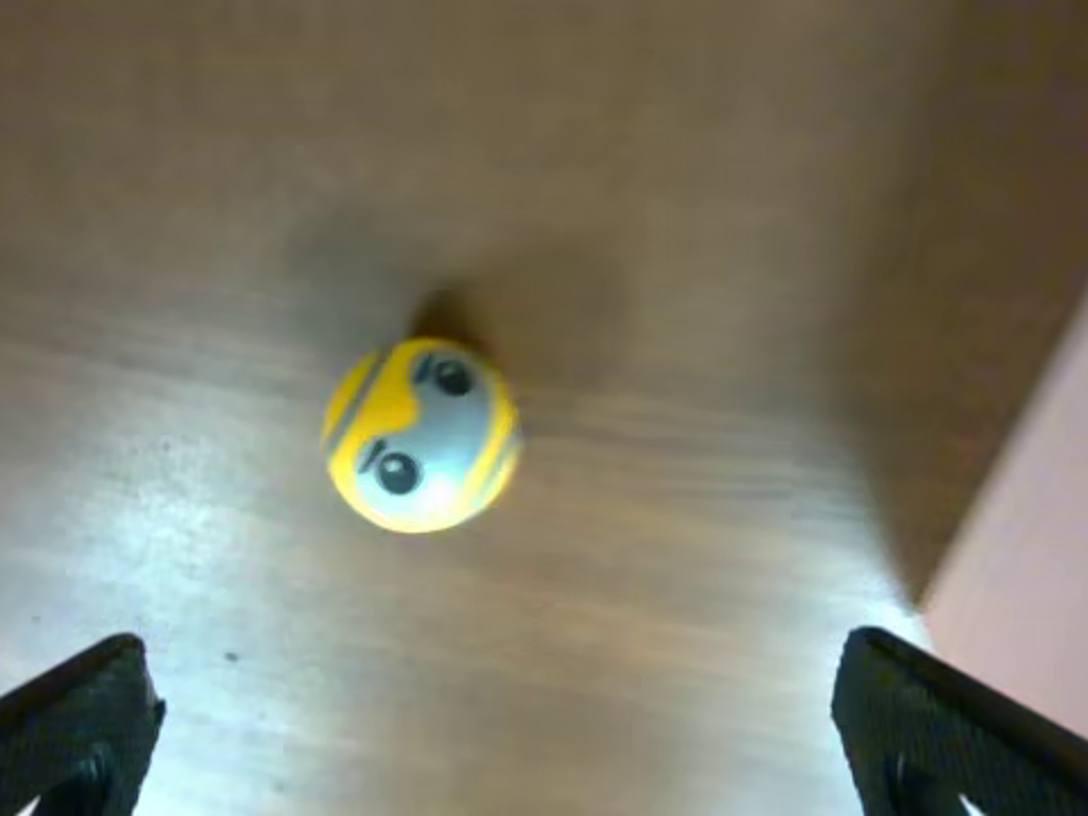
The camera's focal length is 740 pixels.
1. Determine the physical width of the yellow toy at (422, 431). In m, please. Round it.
0.06 m, roughly.
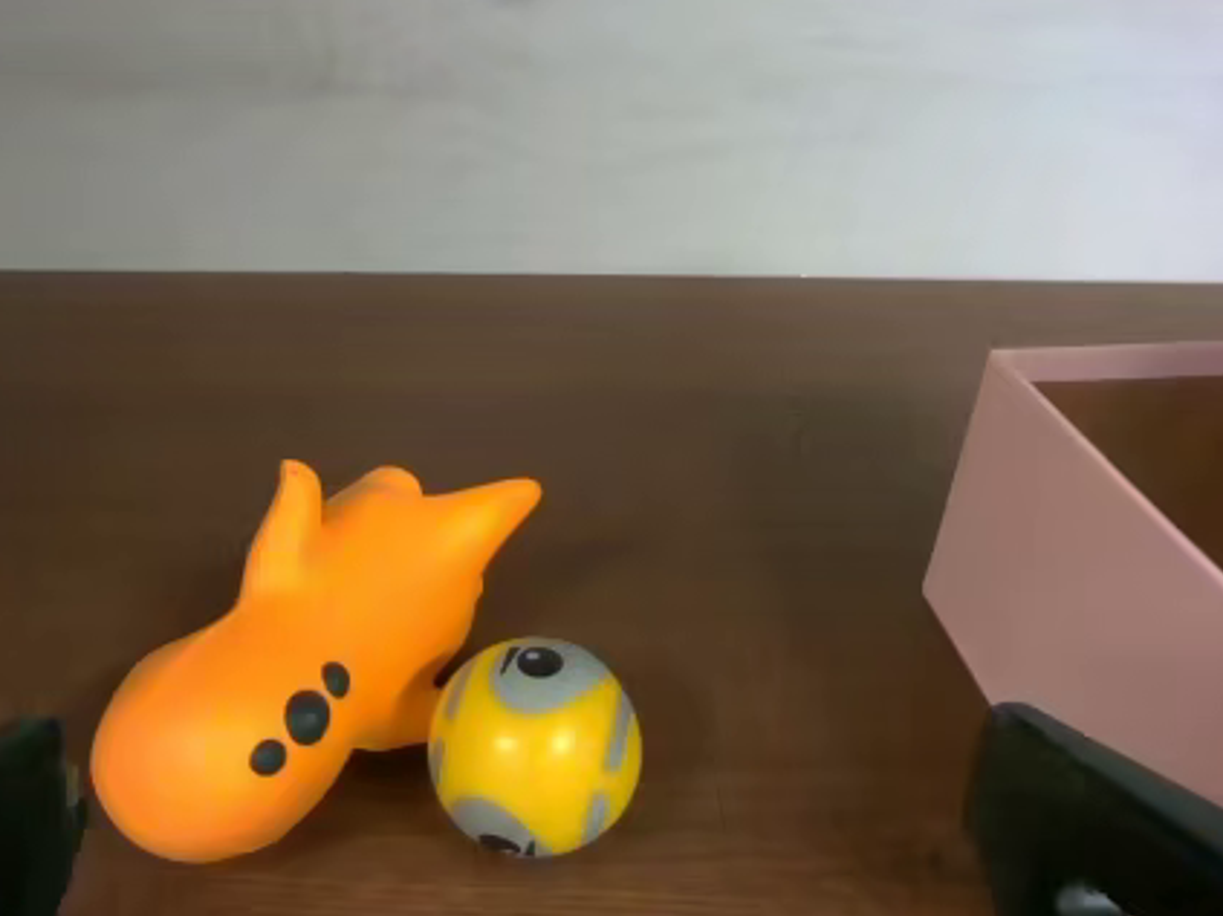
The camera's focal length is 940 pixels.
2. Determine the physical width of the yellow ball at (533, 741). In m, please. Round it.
0.06 m, roughly.
